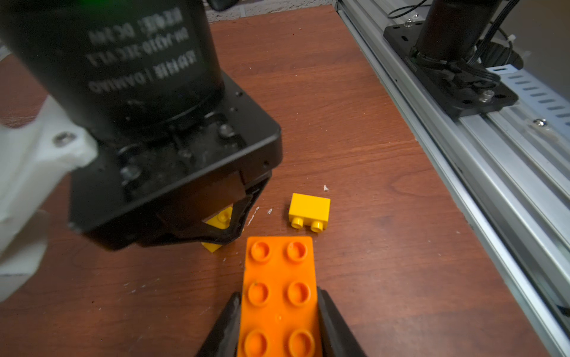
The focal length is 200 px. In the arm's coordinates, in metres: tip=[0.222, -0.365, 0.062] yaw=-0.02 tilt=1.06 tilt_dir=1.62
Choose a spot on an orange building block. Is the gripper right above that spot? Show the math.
Orange building block: pixel (277, 266)
Spot straight below the gripper: (280, 297)
Error right in the image ≈ 0.001 m
Error up in the image ≈ 0.009 m
Image right, in the arm's axes = (cos(yaw), sin(yaw)) = (cos(-0.02), sin(-0.02)) = (1.000, -0.020)
Image up, in the arm's axes = (-sin(yaw), cos(yaw)) = (0.020, 1.000)
Move = error right × image right + error up × image up = 0.001 × (1.000, -0.020) + 0.009 × (0.020, 1.000) = (0.001, 0.009) m
Target = tip + move = (0.222, -0.365) + (0.001, 0.009) = (0.223, -0.356) m
Distance to move = √(0.001² + 0.009²) = 0.009 m
Lined up (within 0.02 m)? 0.009 < 0.02, so yes
